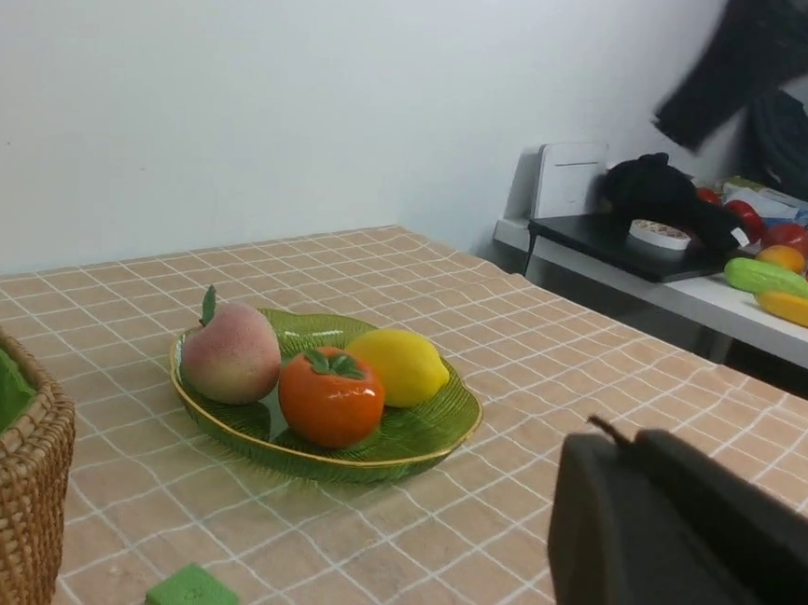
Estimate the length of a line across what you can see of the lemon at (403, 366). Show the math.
Actual size: about 7.0 cm
Opposite edges: (376, 330), (428, 399)
Apparent size = sqrt((428 - 376)^2 + (399 - 330)^2) = 86 px
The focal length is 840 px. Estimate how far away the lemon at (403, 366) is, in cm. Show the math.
Depth = focal length * actual size / apparent size = 840 * 7.0 / 86 = 68.4 cm
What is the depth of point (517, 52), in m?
1.288
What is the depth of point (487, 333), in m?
0.932
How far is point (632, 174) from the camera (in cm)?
138.7
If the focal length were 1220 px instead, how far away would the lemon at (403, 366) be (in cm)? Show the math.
Depth = focal length * actual size / apparent size = 1220 * 7.0 / 86 = 99.3 cm
